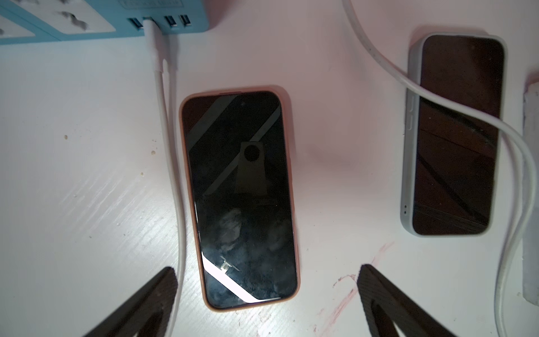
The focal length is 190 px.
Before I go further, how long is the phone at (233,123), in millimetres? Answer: Somewhere around 148 millimetres.
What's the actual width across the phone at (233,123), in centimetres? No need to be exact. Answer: Probably around 7 centimetres.
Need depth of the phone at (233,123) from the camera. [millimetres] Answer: The camera is 134 millimetres from the phone at (233,123).
